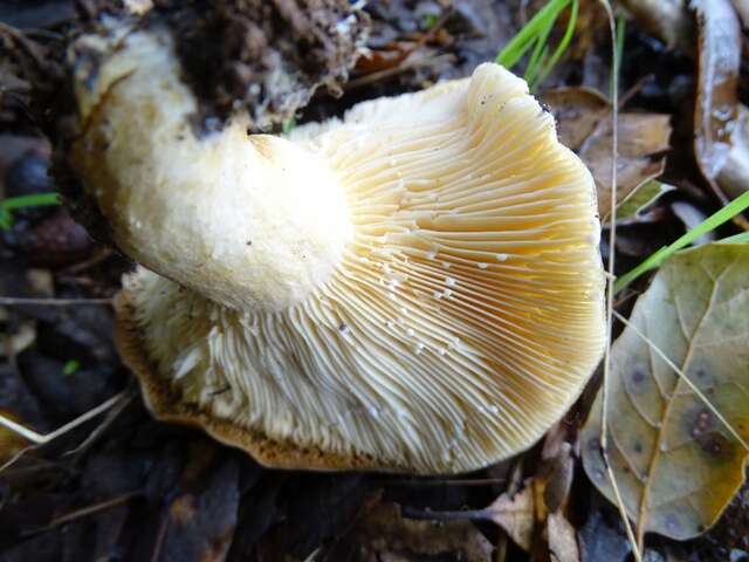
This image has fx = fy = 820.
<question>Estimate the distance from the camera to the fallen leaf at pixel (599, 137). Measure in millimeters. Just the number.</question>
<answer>168</answer>
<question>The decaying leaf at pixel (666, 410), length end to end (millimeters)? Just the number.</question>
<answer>54</answer>
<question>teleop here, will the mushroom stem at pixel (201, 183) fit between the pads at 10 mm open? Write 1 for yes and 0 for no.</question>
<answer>0</answer>
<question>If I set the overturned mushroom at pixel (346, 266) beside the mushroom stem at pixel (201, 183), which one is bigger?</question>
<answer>overturned mushroom</answer>
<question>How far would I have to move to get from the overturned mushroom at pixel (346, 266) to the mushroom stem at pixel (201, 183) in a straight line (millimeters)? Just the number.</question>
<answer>28</answer>
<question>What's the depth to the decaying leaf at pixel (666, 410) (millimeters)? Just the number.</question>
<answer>146</answer>
